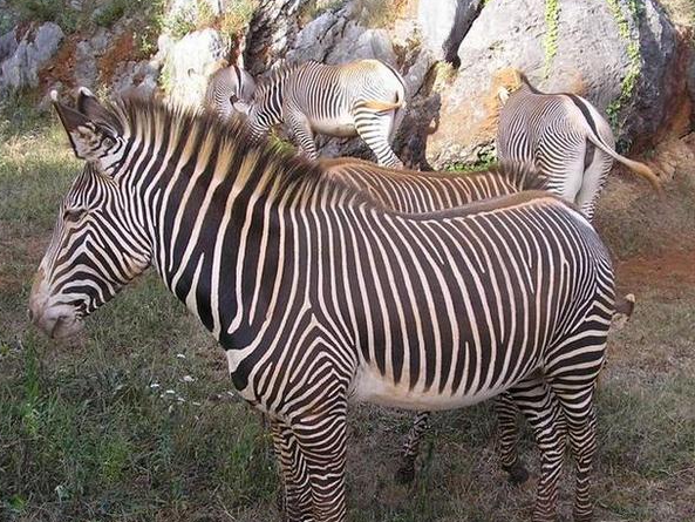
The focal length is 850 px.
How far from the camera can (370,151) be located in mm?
12339

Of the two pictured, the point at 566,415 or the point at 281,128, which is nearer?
the point at 566,415

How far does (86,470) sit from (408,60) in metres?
9.48

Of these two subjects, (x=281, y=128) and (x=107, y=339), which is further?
(x=281, y=128)

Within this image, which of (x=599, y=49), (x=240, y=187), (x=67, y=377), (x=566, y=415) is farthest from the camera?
(x=599, y=49)

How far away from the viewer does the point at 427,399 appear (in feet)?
12.9

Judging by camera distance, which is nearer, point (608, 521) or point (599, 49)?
point (608, 521)

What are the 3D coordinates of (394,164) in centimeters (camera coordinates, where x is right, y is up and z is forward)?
(60, 124, 1099)

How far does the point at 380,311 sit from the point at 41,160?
8.89 metres

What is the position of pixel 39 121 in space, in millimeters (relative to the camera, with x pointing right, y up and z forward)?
(-5096, 2305, 13758)

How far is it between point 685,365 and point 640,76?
600cm

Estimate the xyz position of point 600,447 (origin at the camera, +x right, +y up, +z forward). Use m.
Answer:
(1.64, -1.21, 5.65)

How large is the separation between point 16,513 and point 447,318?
2.40 metres

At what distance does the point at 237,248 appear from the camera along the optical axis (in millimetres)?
3629

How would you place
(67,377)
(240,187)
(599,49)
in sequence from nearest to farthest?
(240,187) < (67,377) < (599,49)

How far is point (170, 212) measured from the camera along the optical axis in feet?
11.8

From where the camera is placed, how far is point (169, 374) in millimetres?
5910

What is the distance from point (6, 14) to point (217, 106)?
262 inches

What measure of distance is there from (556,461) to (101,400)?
2766 mm

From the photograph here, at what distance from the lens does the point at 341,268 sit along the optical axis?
3.70m

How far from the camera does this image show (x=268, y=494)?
4763mm

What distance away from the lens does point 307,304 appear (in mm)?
3588

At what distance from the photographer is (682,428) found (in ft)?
19.4
